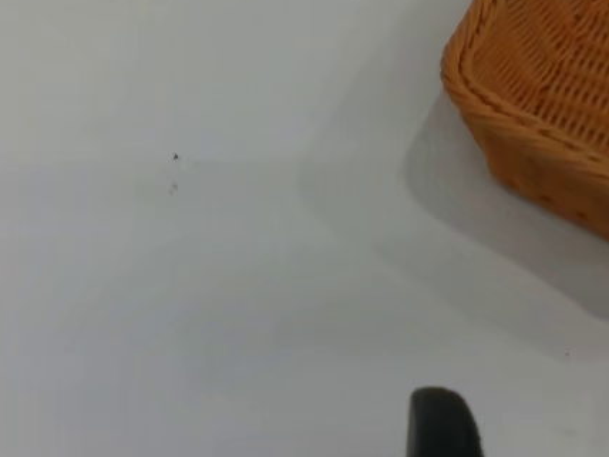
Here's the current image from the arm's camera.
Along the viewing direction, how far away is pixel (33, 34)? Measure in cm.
~56.4 cm.
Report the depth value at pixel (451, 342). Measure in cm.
~45.2 cm.
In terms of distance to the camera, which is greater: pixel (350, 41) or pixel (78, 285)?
Pixel (350, 41).
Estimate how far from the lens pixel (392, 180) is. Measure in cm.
~50.3 cm.
